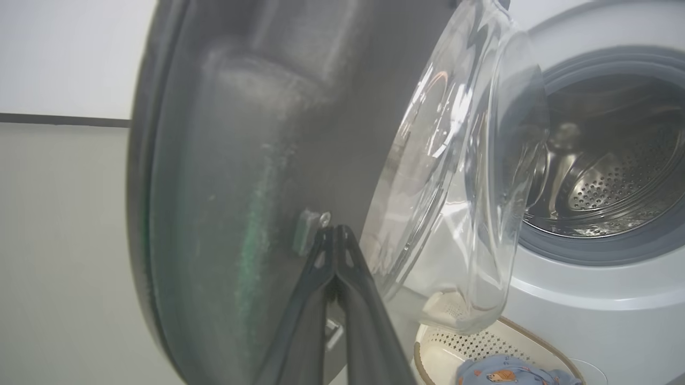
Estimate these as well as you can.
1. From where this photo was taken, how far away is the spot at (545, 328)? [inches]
18.9 inches
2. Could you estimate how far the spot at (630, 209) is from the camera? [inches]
15.2 inches
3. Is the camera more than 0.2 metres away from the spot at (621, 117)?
yes
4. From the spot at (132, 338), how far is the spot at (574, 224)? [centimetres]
82.0 centimetres
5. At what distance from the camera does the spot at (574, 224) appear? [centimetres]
42.5 centimetres
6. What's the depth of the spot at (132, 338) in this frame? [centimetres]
49.2 centimetres
